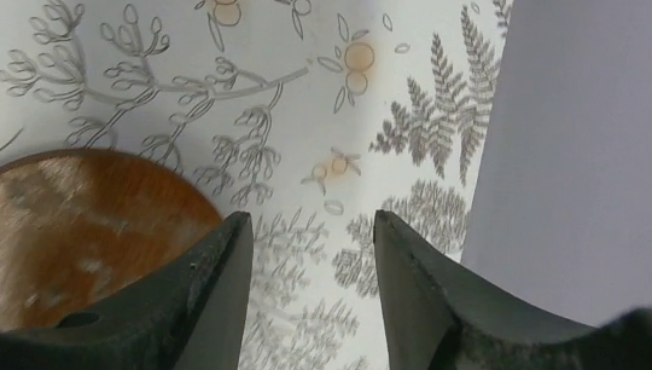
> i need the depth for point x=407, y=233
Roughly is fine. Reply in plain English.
Estimated at 5 inches.
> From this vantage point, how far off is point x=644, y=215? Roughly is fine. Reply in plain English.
The camera is 8 inches from point x=644, y=215.
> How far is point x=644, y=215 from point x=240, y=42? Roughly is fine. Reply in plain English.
I get 6 inches.
